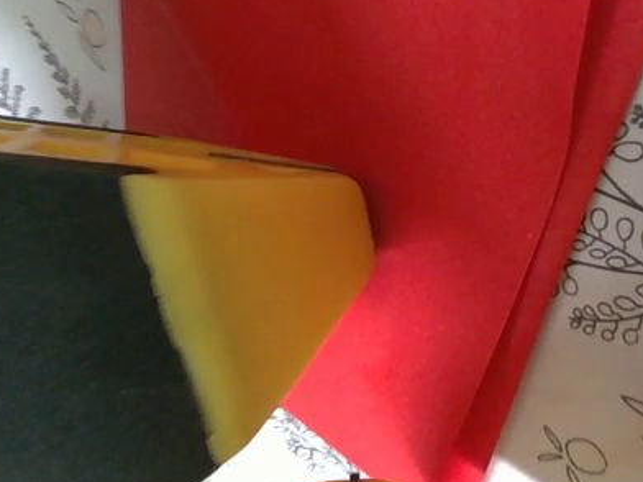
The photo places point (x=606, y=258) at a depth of 7.6 centimeters.
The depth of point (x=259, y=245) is 7.5 centimeters.
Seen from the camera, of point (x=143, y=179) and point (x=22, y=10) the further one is point (x=22, y=10).
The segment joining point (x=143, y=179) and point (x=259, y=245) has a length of 1.6 centimeters.
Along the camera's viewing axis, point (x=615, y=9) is 6.7 centimeters out.
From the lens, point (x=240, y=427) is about 7.4 centimeters away.
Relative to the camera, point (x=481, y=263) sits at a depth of 8.7 centimeters.
